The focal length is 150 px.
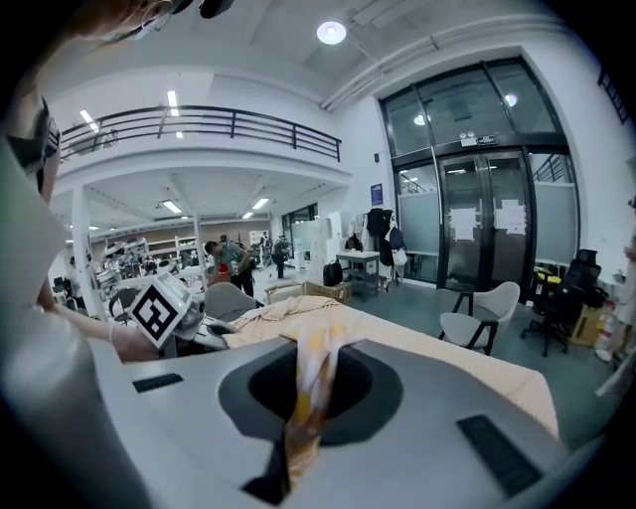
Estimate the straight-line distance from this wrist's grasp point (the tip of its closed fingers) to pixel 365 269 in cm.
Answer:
228.2

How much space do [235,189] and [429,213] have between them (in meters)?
4.597

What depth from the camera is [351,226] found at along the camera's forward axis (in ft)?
10.910

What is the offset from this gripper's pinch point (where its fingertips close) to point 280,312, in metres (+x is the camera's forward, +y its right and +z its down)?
(0.594, -0.170, 0.211)

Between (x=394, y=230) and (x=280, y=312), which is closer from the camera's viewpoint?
(x=280, y=312)

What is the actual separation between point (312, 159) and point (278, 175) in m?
0.808

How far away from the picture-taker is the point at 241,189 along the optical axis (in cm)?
360.4

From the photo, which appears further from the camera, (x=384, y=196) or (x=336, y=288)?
(x=384, y=196)

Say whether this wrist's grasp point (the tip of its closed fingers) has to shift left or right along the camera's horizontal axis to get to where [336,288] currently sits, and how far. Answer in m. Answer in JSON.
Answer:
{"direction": "right", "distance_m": 0.315}

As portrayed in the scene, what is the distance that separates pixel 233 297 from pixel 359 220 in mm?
2808

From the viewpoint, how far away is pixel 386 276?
2.887 metres

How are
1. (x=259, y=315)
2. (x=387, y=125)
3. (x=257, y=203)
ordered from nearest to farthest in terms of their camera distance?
(x=259, y=315) → (x=387, y=125) → (x=257, y=203)

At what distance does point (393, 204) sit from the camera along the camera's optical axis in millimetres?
2843

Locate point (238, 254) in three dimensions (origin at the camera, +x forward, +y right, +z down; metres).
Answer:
(2.230, -1.259, -0.059)

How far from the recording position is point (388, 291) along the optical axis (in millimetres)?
2660

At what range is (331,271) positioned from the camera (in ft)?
7.854

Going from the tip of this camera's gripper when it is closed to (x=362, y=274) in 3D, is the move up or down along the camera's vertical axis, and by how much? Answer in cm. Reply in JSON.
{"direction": "down", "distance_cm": 21.0}

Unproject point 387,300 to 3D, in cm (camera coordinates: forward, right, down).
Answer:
(234.6, 118.1, 70.9)

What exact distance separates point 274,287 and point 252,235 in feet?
15.005

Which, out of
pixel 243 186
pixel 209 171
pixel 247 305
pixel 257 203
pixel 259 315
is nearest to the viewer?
pixel 259 315

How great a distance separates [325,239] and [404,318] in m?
2.655

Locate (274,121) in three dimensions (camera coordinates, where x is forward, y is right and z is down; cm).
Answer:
(241.5, -87.7, -285.1)

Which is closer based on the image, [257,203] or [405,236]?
[405,236]

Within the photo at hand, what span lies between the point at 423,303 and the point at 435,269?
933 mm

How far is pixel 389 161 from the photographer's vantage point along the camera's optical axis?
2689 millimetres

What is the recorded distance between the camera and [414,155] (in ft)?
7.591

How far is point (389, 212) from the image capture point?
2595mm
